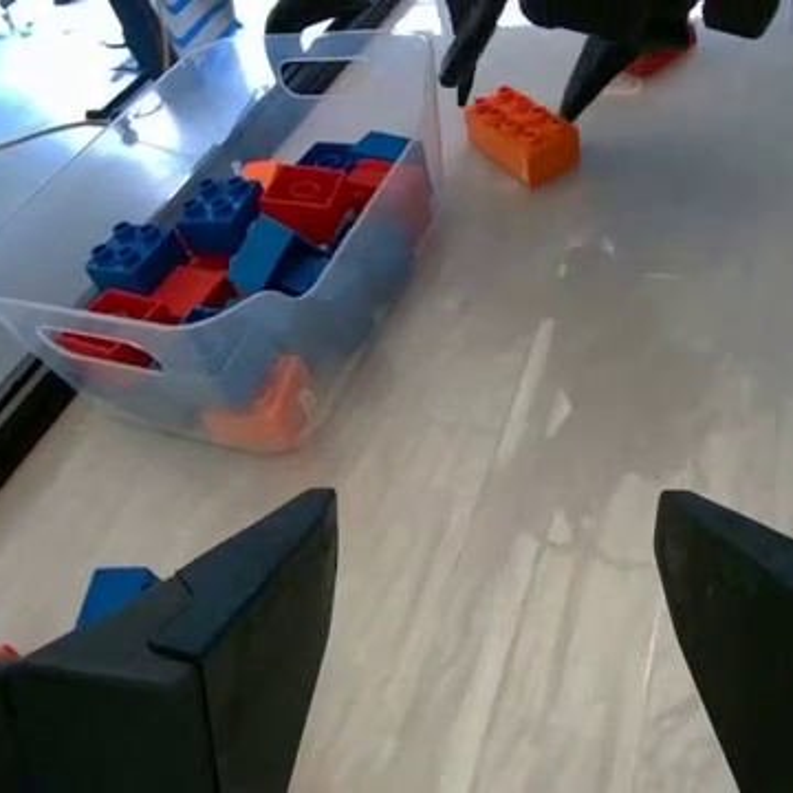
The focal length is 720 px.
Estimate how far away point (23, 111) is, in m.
2.74
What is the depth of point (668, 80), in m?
0.40
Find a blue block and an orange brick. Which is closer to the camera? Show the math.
Blue block: pixel (133, 261), depth ≈ 31.1 cm
Orange brick: pixel (520, 133), depth ≈ 36.1 cm
Comparison: 31.1 < 36.1
Closer: blue block
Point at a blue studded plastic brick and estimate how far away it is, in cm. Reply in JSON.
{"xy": [377, 146], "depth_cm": 35.5}
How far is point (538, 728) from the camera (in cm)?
20.4
